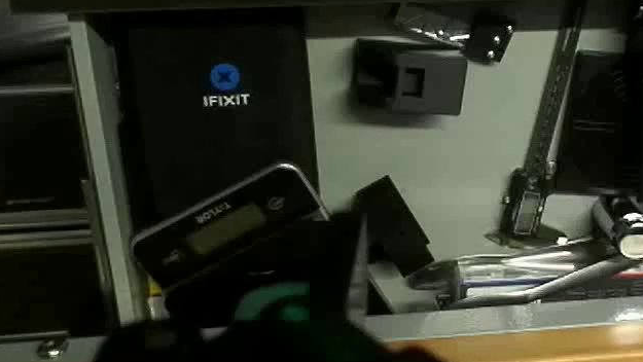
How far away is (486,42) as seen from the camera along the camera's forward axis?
0.582 meters

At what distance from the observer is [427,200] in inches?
25.65

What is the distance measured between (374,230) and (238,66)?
0.176 metres

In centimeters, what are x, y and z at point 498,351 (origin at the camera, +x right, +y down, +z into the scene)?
(13.0, 12.5, 54.9)

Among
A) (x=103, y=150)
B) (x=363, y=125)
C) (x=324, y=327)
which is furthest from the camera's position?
(x=363, y=125)

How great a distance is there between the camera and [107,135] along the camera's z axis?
576 millimetres

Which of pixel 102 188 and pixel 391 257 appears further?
pixel 391 257

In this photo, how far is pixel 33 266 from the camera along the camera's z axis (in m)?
0.741

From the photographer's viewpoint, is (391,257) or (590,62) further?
(391,257)

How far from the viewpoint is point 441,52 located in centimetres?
55.9

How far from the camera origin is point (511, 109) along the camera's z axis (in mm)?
614

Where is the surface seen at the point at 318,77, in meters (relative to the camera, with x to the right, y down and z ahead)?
(-0.001, -0.083, 0.608)

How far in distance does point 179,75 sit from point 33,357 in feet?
0.769

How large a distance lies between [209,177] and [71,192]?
315 millimetres

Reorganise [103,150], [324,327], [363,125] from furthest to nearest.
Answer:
[363,125], [103,150], [324,327]

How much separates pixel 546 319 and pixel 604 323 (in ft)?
0.145

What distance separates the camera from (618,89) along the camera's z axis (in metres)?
0.598

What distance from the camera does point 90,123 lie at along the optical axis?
0.569 meters

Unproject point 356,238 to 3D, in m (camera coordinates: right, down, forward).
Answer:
(0.007, 0.011, 0.144)

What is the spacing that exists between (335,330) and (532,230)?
0.562 meters

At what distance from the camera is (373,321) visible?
1.968 ft

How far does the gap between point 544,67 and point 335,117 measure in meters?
0.177

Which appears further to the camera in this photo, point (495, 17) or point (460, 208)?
point (460, 208)
